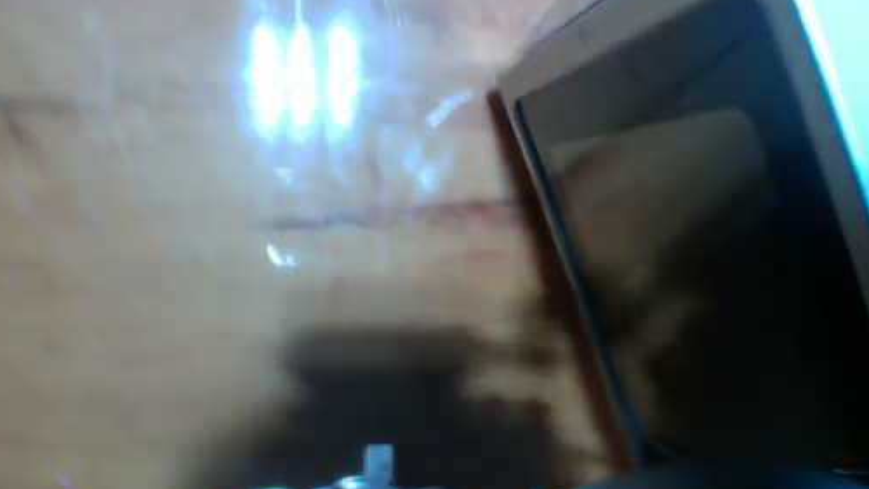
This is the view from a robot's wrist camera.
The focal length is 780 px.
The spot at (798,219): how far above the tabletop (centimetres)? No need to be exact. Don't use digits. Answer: twenty-four centimetres
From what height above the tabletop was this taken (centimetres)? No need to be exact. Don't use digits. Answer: forty-two centimetres
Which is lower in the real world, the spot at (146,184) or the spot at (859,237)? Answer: the spot at (146,184)
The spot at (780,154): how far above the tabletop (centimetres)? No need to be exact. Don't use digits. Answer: twenty-four centimetres
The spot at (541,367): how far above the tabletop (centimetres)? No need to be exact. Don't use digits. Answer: zero centimetres
